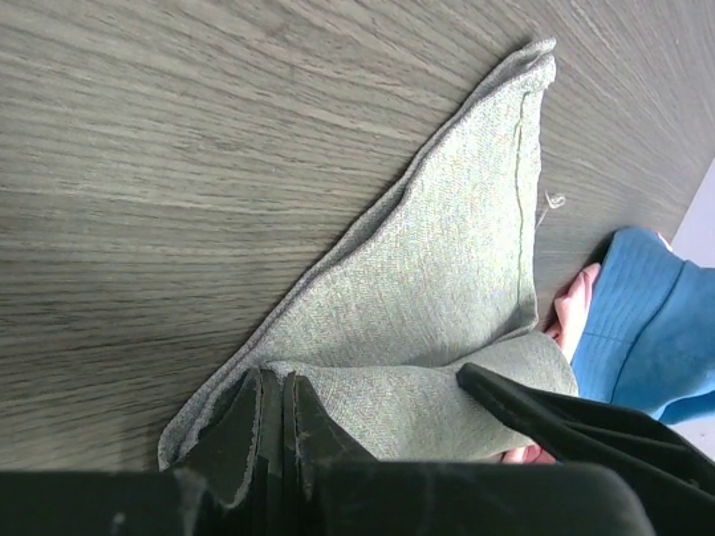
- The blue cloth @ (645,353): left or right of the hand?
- Right.
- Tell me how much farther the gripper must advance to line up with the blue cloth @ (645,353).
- 0.140 metres.
